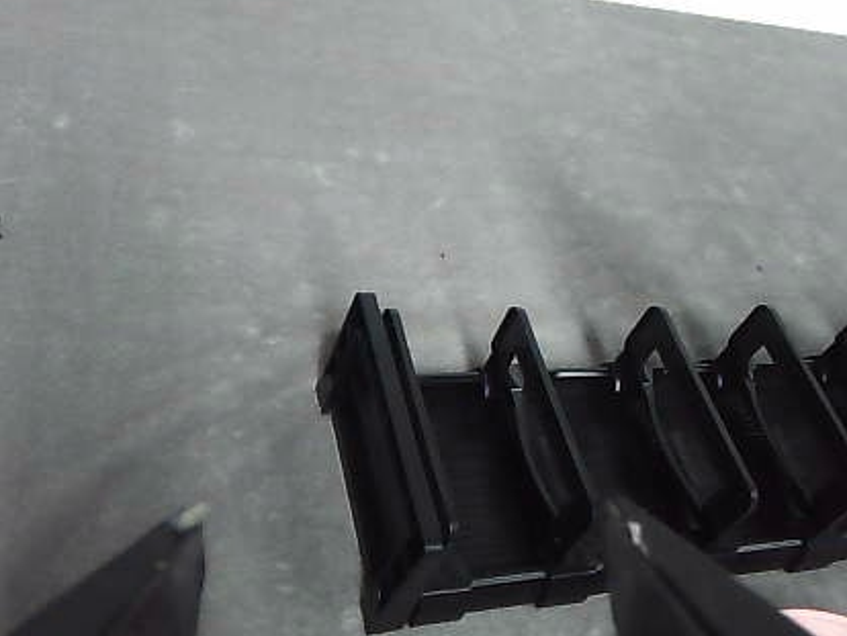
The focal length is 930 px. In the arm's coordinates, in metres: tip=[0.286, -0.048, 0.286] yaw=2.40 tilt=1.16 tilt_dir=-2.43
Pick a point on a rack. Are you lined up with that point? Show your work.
Rack: pixel (655, 452)
Where the gripper would land, going straight down: below the image
Error right in the image ~ 0.188 m
Error up in the image ~ 0.213 m
Image right, in the arm's axes = (cos(yaw), sin(yaw)) = (cos(2.40), sin(2.40)) = (-0.737, 0.675)
Image up, in the arm's axes = (-sin(yaw), cos(yaw)) = (-0.675, -0.737)
Move = error right * image right + error up * image up = 0.188 * (-0.737, 0.675) + 0.213 * (-0.675, -0.737) = (-0.282, -0.030) m
New position = tip + move = (0.286, -0.048) + (-0.282, -0.030) = (0.004, -0.078) m
Length of the move = sqrt((-0.282)**2 + (-0.030)**2) = 0.284 m
Lined up (within 0.02 m)? 0.284 >= 0.02, so no
